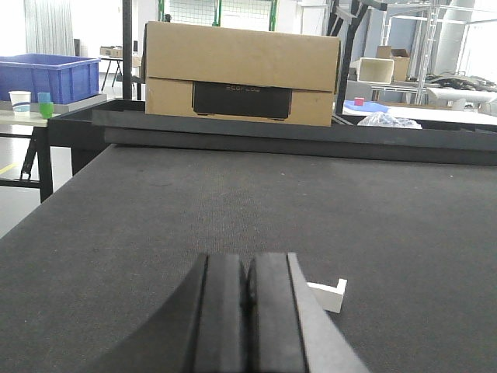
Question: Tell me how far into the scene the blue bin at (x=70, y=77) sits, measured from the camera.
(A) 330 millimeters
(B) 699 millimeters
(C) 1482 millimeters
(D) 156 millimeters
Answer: C

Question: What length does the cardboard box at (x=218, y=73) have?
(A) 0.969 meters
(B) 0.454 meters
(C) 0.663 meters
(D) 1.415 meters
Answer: B

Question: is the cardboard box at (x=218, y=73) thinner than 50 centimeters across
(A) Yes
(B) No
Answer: A

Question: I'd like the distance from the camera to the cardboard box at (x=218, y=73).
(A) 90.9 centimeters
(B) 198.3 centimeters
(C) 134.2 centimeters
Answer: A

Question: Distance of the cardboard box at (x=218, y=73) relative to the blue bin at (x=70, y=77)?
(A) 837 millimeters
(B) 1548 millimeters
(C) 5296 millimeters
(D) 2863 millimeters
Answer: A

